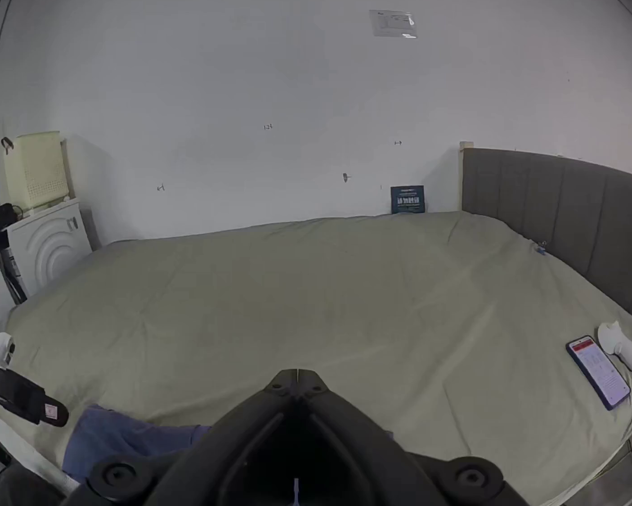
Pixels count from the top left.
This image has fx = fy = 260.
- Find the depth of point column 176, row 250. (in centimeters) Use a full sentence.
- The camera is separated from point column 176, row 250 by 96.8 centimeters.
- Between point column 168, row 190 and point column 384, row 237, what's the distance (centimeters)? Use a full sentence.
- Point column 384, row 237 lies at a distance from point column 168, row 190 of about 111.7 centimeters.
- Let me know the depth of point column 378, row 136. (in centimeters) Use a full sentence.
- In this image, the depth of point column 378, row 136 is roughly 111.5 centimeters.
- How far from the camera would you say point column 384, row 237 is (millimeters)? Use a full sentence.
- Relative to the camera, point column 384, row 237 sits at a depth of 865 millimeters.
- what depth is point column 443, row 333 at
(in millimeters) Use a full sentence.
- The camera sees point column 443, row 333 at a depth of 397 millimeters.
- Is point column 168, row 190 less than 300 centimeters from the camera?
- yes
